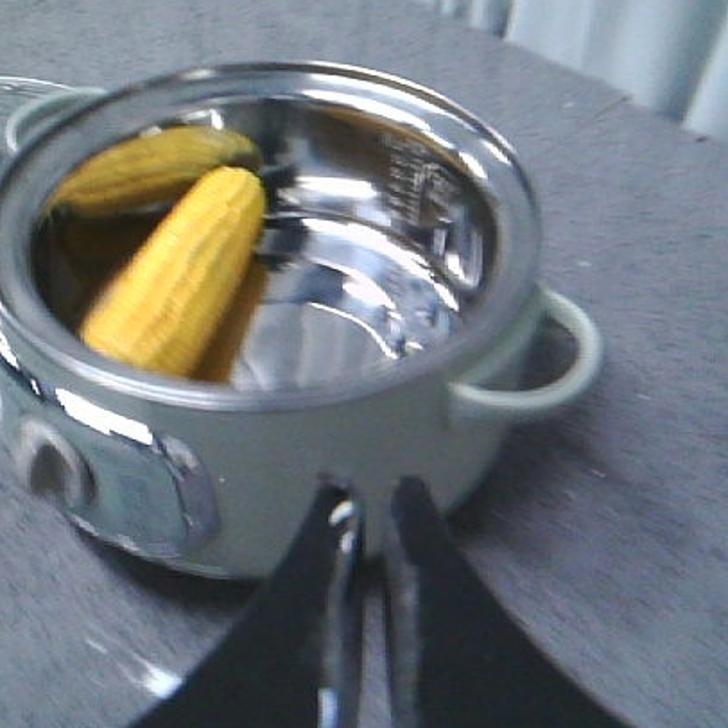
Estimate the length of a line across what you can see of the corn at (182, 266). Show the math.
Actual size ≈ 4.9 cm
Endpoints: (143, 244), (234, 295)
Size in pixels = √((234 - 143)² + (295 - 244)²) = 104 px
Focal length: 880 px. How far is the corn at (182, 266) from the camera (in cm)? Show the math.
Depth = focal length × actual size / size in pixels = 880 × 4.9 / 104 = 41.5 cm
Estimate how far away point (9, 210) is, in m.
0.376
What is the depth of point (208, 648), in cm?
37.4
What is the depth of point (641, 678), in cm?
37.1
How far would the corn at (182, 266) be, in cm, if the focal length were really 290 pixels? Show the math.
Depth = focal length × actual size / size in pixels = 290 × 4.9 / 104 = 13.7 cm
